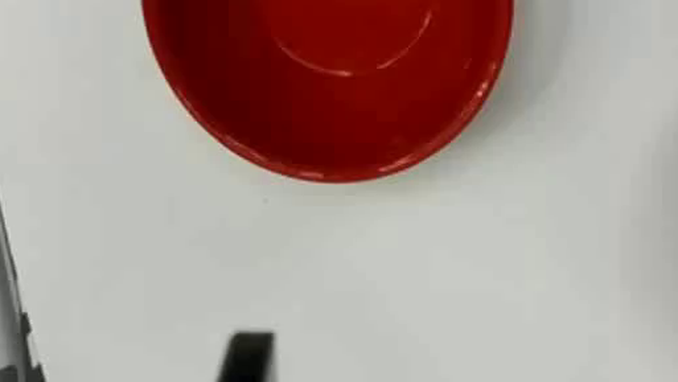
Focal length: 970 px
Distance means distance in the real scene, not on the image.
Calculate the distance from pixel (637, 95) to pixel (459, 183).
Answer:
10 cm
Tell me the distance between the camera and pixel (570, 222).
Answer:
50 cm
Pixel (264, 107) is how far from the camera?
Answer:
48 cm
